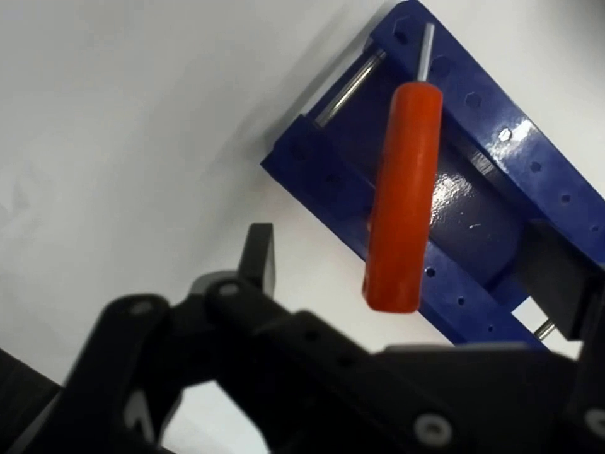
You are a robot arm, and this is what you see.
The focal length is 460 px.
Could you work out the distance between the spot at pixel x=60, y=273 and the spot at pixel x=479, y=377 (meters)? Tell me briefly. I'd say 0.235 m.
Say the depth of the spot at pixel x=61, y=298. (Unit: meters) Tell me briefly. 0.256 m from the camera.
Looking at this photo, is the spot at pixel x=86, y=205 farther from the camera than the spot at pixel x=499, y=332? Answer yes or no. Yes.
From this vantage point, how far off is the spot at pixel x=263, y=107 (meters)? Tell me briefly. Estimated at 0.238 m.
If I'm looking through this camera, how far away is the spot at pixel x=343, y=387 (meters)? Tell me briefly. About 0.074 m.
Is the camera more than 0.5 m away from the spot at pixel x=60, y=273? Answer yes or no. No.
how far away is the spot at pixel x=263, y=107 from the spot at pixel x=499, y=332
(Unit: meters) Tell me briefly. Roughly 0.156 m.
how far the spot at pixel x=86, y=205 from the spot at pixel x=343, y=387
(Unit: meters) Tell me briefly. Somewhere around 0.215 m.
